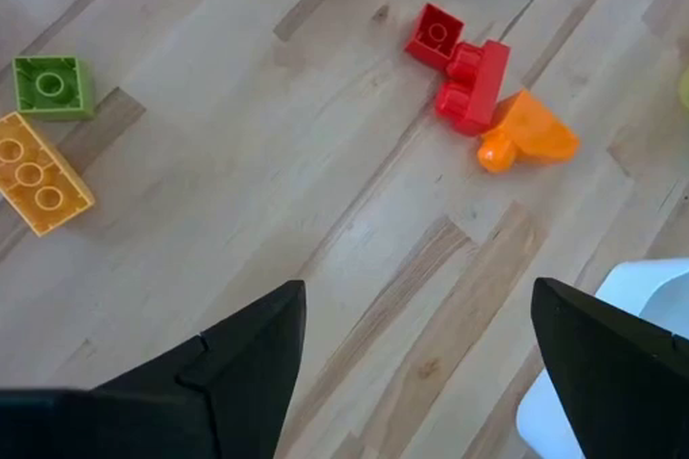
**gripper to the yellow block at (x=25, y=172): go left or go right? Reply in plain English.**
With the gripper as reference, the yellow block at (x=25, y=172) sits to the left.

**How far does the hand have to reach forward to get level with the green block at (x=53, y=85)? Reply in plain English.**
Depth-wise, along the approach, the green block at (x=53, y=85) lies in front of the fingers by 167 millimeters.

**Would moving the gripper 81 millimeters in its pointing direction leave it still before the yellow block at (x=25, y=172)?**
Yes

**quick one: wrist camera frame, up or down for the fingers to point at the green block at (x=53, y=85)
Reply in plain English.**
In image space, the end effector points at the green block at (x=53, y=85) after moving up.

**How far does the green block at (x=53, y=85) sit to either side of the jaws? Reply in plain English.**
To be in line with the green block at (x=53, y=85), the fingertips should slide 203 millimeters to the left.

